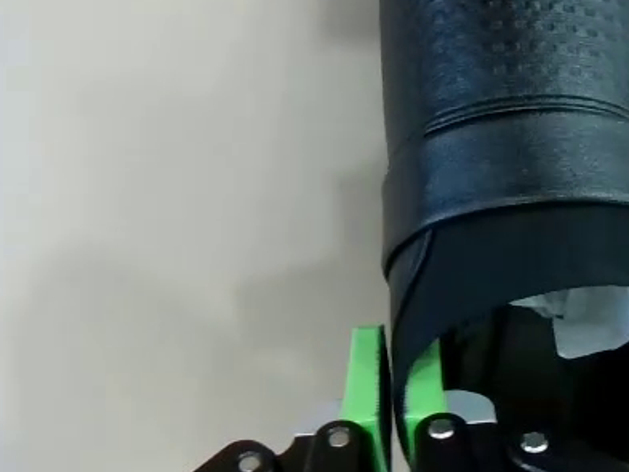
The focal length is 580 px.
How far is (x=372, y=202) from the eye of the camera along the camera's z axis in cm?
20.6

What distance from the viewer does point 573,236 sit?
10.6cm

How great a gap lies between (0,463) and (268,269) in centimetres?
19.6

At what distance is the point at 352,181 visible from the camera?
0.204 m

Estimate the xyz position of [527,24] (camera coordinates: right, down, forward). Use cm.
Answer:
(4.6, -4.7, 11.6)

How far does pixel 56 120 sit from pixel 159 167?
0.047 m

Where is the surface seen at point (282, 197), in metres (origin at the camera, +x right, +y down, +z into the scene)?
(-0.012, -0.014, 0.208)

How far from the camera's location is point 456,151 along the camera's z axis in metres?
0.118

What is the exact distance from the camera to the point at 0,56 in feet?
0.666

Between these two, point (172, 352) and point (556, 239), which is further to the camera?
point (172, 352)

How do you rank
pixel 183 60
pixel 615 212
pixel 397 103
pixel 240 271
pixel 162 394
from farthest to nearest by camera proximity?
pixel 162 394, pixel 240 271, pixel 183 60, pixel 397 103, pixel 615 212

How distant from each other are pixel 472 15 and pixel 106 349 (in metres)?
0.196

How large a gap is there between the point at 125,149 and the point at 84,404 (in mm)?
120

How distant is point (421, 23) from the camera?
12.9 centimetres

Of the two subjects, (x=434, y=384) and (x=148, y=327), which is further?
(x=148, y=327)

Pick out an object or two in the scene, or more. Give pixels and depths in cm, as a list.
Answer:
- black glossy shoe [525, 84]: 11.4 cm

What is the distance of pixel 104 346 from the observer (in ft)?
0.771

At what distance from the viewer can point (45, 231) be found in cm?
22.3
